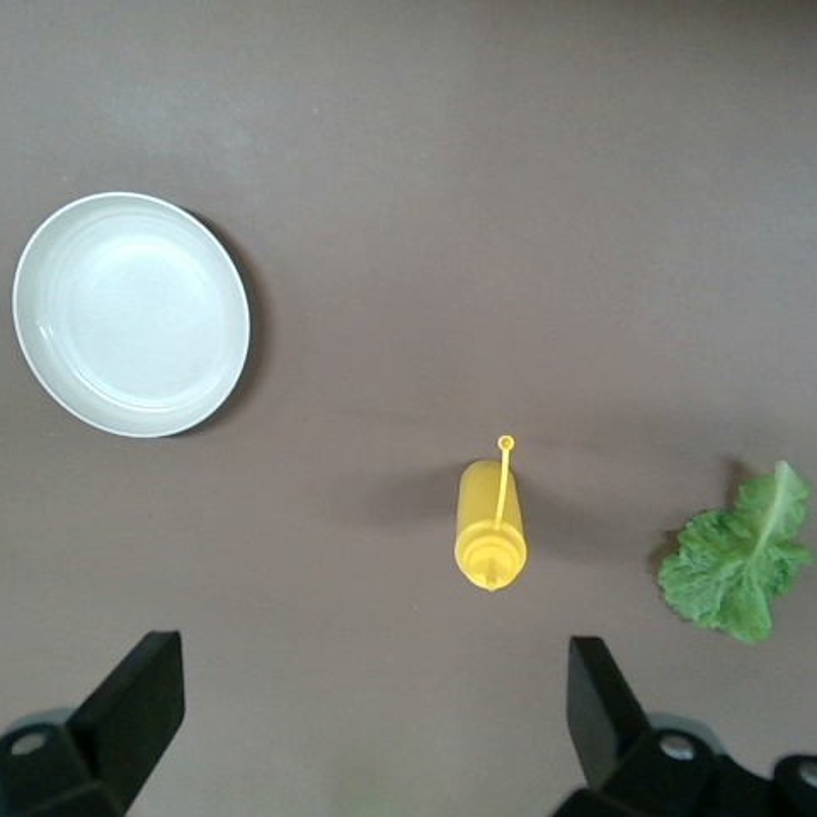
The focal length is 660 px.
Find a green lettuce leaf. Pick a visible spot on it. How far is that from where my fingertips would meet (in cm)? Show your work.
Where the fingertips would meet: pixel (381, 651), depth ≈ 16.4 cm
Green lettuce leaf: pixel (739, 554), depth ≈ 55.2 cm
Forward = object depth - fingertip depth = 55.2 - 16.4 = 38.8 cm
Right of the fingertips ≈ 27.6 cm
Down from the fingertips ≈ 6.1 cm
Total distance = √(forward² + right² + down²) = √(38.8² + 27.6² + 6.1²) = 48.0 cm
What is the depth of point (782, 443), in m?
0.550
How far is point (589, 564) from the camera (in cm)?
58.7
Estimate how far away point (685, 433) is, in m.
0.553
